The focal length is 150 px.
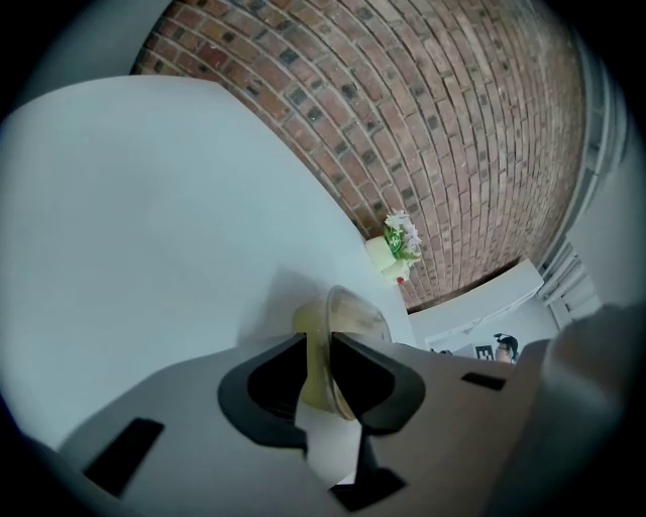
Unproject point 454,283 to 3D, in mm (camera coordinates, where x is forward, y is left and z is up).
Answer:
(919, -992, -183)

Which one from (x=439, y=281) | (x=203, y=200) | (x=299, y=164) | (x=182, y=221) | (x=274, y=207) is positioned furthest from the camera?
(x=439, y=281)

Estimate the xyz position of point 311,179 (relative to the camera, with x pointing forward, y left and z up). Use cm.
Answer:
(38.2, 2.8, 21.5)

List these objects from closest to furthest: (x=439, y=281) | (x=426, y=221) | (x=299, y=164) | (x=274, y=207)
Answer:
(x=274, y=207)
(x=299, y=164)
(x=426, y=221)
(x=439, y=281)

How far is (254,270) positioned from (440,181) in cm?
61.7

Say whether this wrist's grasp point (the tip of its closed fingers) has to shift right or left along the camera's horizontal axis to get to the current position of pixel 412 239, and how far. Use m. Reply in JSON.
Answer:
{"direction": "right", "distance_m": 0.295}

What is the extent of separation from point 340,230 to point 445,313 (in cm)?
119.3

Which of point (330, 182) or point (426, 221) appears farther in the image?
point (426, 221)

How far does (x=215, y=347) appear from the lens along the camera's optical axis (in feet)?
0.286

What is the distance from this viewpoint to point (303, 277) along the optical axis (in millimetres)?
203

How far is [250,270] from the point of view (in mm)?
143

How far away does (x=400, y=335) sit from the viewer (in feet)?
1.610

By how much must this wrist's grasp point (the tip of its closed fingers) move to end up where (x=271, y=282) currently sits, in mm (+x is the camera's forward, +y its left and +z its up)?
(47, 62, 28)

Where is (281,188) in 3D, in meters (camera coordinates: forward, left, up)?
(0.246, 0.071, 0.123)

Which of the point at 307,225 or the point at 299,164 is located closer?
the point at 307,225

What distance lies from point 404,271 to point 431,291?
692 millimetres

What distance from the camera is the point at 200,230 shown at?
0.112 metres

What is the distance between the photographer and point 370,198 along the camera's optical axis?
0.483 m

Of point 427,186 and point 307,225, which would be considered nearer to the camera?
point 307,225

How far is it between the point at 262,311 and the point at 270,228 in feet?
0.343

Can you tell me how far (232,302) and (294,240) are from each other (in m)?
0.127

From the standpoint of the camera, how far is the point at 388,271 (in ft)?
1.837

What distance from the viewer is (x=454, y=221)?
0.535 meters

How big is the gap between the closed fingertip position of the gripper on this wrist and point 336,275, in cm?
17.0

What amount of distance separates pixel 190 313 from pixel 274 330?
0.249 ft

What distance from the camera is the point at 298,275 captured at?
0.649 feet

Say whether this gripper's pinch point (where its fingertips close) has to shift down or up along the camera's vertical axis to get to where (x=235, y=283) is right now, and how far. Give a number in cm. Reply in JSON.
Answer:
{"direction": "up", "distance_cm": 3.2}
